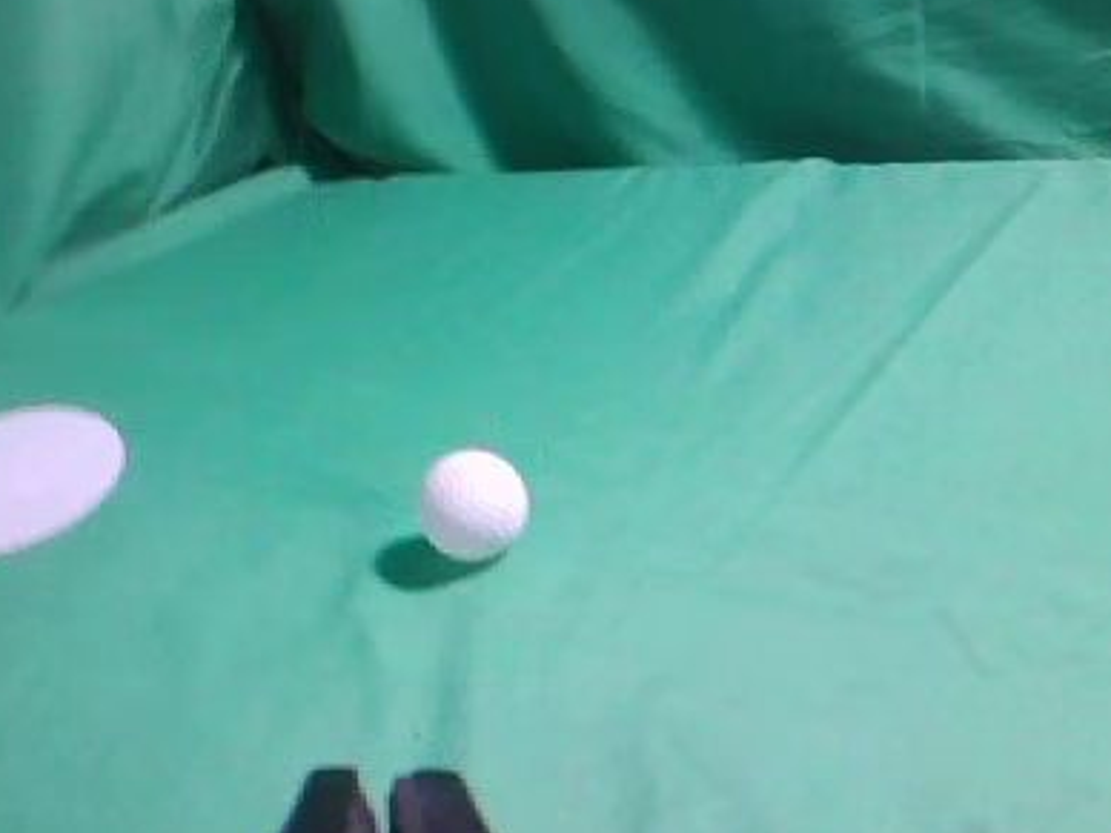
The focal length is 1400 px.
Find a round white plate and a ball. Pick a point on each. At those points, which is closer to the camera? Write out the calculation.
Round white plate: at (15, 476), depth: about 69.6 cm
Ball: at (473, 496), depth: about 50.8 cm
Comparison: 50.8 < 69.6
Answer: ball
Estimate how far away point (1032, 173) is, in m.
0.692
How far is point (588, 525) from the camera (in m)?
0.530
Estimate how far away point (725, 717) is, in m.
0.420
